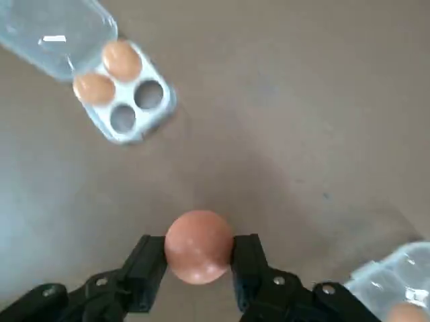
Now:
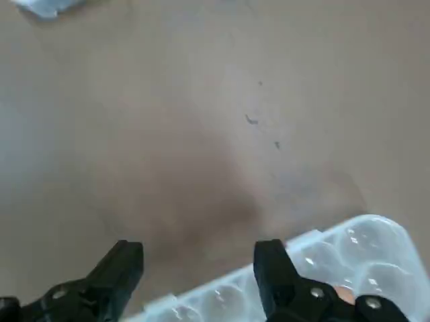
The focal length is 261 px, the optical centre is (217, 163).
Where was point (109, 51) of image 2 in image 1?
[182, 155]
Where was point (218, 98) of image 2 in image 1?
[269, 171]
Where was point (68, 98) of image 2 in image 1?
[161, 194]
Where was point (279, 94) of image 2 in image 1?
[317, 157]
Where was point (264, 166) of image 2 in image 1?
[318, 214]
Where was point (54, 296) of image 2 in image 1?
on the gripper
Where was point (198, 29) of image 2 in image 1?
[243, 124]
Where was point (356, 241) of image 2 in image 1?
[414, 263]
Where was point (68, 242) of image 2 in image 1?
[182, 297]
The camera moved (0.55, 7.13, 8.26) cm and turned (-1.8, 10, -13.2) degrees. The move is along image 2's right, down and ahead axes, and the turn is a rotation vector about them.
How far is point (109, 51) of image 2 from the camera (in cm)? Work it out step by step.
Match in image 1: (182, 155)
Lens distortion: small
With the camera's turn undone = (182, 155) rotated by (1.8, -10, 13.2) degrees = (138, 133)
Parallax in y = 133 - 51 = 82 px
Pixels from centre = 133 - 163 = -30 px
Depth = (focal length × move down - pixels from centre × move ahead) / parallax = (261 × 7.13 - (-30) × 8.26) / 82 = (1860.93 - (-247.8)) / 82 = 2108.73 / 82 = 25.7 cm
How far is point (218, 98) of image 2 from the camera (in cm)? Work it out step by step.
Match in image 1: (269, 171)
Lens distortion: small
With the camera's turn undone = (269, 171) rotated by (1.8, -10, 13.2) degrees = (221, 169)
Parallax in y = 169 - 98 = 71 px
Pixels from centre = 169 - 163 = 6 px
Depth = (focal length × move down - pixels from centre × move ahead) / parallax = (261 × 7.13 - 6 × 8.26) / 71 = (1860.93 - 49.56) / 71 = 1811.37 / 71 = 25.5 cm
